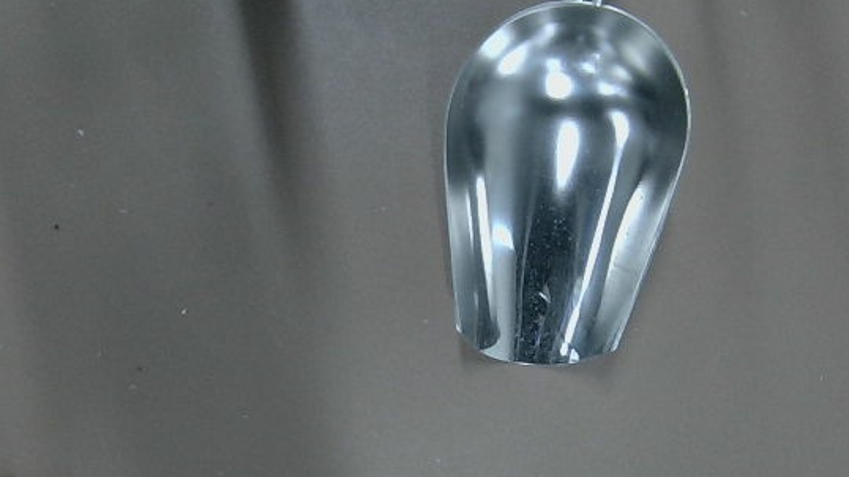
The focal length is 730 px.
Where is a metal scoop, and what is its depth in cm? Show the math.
Pixel: (570, 122)
Endpoints: (445, 164), (680, 164)
Span in the image = 680 − 445 = 235 px
True span ≈ 9.5 cm
Depth = focal length × true span / span in the image = 730 × 9.5 / 235 = 29.5 cm
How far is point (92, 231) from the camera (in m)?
0.328
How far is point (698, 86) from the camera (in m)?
0.329
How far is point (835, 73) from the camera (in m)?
0.329
